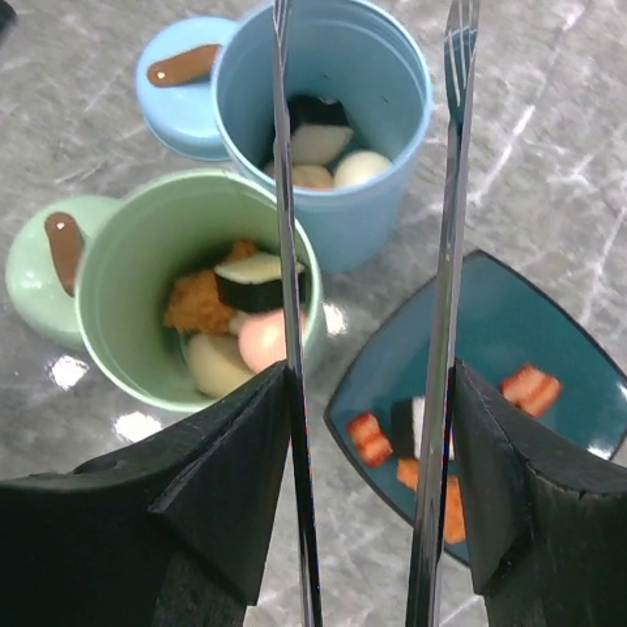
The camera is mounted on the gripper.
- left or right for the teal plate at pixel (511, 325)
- Right
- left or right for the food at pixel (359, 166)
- Left
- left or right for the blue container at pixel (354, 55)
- Left
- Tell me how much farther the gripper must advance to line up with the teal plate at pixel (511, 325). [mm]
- 152 mm
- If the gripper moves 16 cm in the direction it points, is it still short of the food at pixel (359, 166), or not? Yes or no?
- Yes
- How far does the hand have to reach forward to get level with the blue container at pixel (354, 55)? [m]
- 0.212 m
